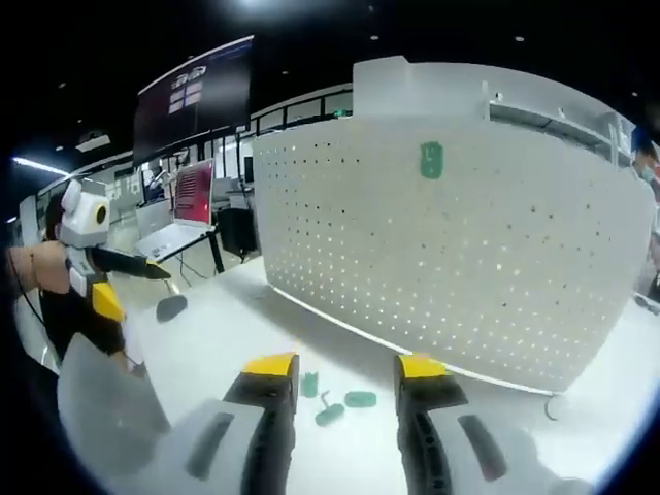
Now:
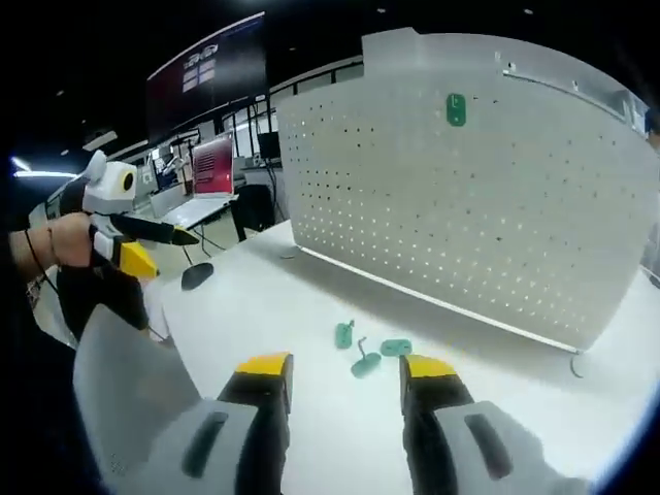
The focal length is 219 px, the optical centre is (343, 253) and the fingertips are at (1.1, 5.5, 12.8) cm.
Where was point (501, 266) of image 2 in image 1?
[478, 308]
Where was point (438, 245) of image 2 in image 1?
[408, 292]
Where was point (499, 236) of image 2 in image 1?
[476, 277]
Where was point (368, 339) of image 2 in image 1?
[331, 392]
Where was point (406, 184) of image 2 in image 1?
[379, 231]
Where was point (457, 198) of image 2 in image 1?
[430, 244]
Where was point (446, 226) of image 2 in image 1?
[417, 268]
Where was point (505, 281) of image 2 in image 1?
[483, 322]
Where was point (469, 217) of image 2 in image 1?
[443, 262]
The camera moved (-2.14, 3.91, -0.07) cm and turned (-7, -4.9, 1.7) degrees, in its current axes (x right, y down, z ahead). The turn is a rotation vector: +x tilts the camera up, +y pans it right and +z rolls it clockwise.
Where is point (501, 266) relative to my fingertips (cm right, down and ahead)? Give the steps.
In image 1: (478, 308)
Lens distortion: too large to triangulate
Depth: about 25.6 cm
Right of the camera: about 22.9 cm
Down from the camera: about 1.9 cm
From the fingertips = (right, down, depth) - fingertips = (22.9, 1.9, 25.6) - (1.1, 5.5, 12.8) = (21.8, -3.6, 12.8) cm
Would the fingertips close on that exact spot? no
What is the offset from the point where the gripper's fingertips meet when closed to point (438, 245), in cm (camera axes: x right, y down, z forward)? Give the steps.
In image 1: (408, 292)
Lens distortion: too large to triangulate
Depth: about 31.4 cm
Right of the camera: about 14.7 cm
Down from the camera: about -1.2 cm
From the fingertips = (right, down, depth) - fingertips = (14.7, -1.2, 31.4) - (1.1, 5.5, 12.8) = (13.6, -6.7, 18.6) cm
Would the fingertips close on that exact spot? no
